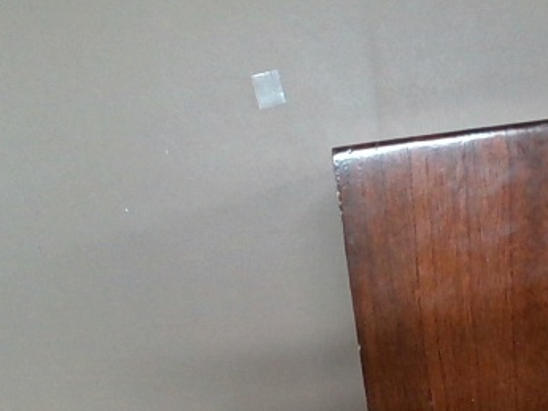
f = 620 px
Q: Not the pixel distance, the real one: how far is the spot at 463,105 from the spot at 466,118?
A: 1.1cm
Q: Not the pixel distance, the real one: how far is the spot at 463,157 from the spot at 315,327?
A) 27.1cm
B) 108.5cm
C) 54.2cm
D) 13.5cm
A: A
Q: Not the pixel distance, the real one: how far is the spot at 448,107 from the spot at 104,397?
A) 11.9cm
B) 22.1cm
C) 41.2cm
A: C
